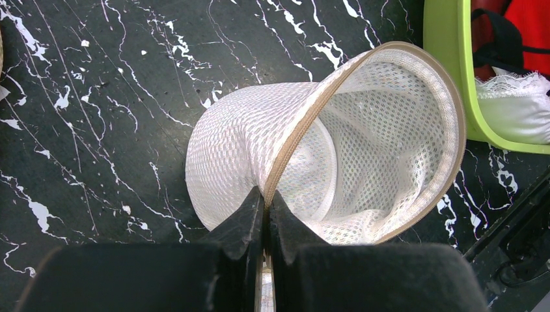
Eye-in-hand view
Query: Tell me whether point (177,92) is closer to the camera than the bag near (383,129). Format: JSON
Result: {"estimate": false}
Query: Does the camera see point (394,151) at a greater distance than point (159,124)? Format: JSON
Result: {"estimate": false}
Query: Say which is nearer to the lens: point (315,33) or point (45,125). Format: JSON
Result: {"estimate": "point (45,125)"}
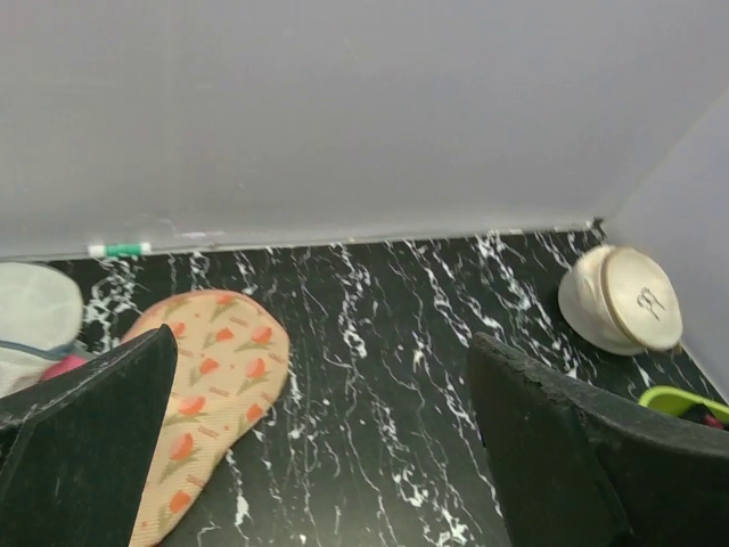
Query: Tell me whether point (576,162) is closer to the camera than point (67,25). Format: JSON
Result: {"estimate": false}
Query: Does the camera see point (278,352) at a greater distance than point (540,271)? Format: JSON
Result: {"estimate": false}
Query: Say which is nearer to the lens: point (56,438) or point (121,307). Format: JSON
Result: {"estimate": "point (56,438)"}
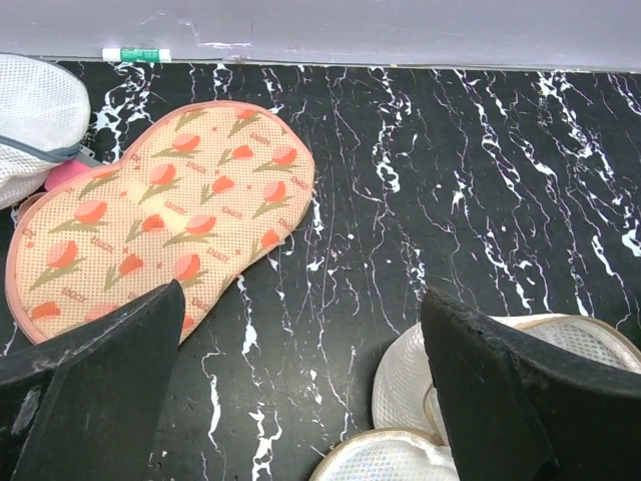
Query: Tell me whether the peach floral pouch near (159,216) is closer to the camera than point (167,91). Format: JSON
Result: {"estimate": true}
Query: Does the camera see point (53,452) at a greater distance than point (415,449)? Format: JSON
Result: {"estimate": false}
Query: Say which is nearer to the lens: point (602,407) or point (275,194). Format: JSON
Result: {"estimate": "point (602,407)"}
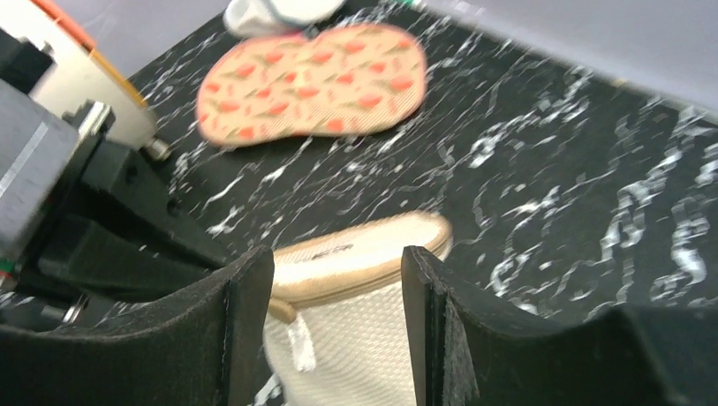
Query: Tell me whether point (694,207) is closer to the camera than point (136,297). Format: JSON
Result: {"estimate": false}
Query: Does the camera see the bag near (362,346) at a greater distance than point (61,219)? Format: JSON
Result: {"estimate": true}
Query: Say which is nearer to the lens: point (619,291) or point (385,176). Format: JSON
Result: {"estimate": "point (619,291)"}
